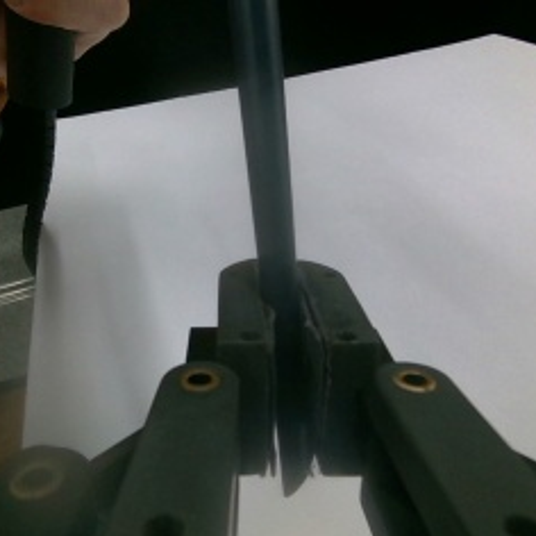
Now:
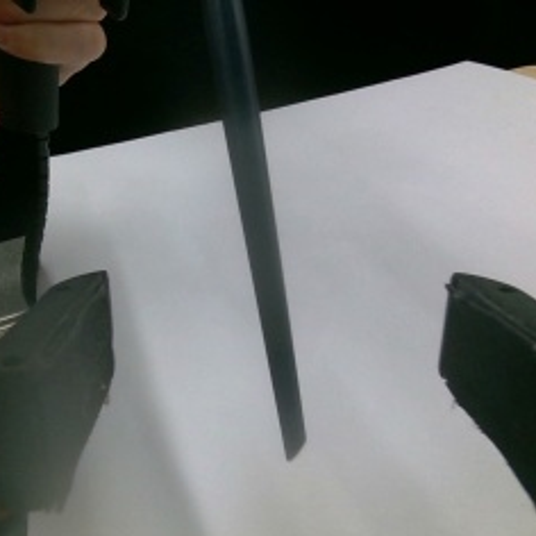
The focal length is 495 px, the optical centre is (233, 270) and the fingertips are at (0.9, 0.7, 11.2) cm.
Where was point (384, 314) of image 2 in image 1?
[395, 290]
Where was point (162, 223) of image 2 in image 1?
[170, 190]
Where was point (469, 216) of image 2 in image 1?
[487, 193]
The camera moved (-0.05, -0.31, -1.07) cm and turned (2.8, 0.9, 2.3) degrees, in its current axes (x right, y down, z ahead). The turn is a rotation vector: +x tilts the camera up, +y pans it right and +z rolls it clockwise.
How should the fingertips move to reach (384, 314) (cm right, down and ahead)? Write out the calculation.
Same point in image 1: (395, 290)
Lens distortion: small
Without the rotation = (395, 290) rotated by (-2.8, -0.9, -2.3) degrees = (388, 308)
Shift in y = 308 - 314 = -6 px, too small to triangulate
Depth by eye ≈ 26.2 cm
Right of the camera = (x - centre x) * depth / focal length = (384 - 233) * 26.2 / 495 = 8.0 cm
Down from the camera = (y - centre y) * depth / focal length = (314 - 270) * 26.2 / 495 = 2.3 cm
From the fingertips = (right, down, depth) - fingertips = (8.0, 2.3, 26.2) - (0.9, 0.7, 11.2) = (7.1, 1.6, 15.0) cm
Would the fingertips close on that exact spot? no
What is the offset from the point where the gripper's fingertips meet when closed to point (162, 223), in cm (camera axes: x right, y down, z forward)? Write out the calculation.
Same point in image 1: (170, 190)
Lens distortion: small
Without the rotation = (170, 190) rotated by (-2.8, -0.9, -2.3) degrees = (160, 217)
Shift in y = 217 - 223 = -6 px, too small to triangulate
Depth by eye ≈ 37.0 cm
Right of the camera = (x - centre x) * depth / focal length = (162 - 233) * 37.0 / 495 = -5.3 cm
Down from the camera = (y - centre y) * depth / focal length = (223 - 270) * 37.0 / 495 = -3.5 cm
From the fingertips = (right, down, depth) - fingertips = (-5.3, -3.5, 37.0) - (0.9, 0.7, 11.2) = (-6.2, -4.2, 25.8) cm
Would the fingertips close on that exact spot? no
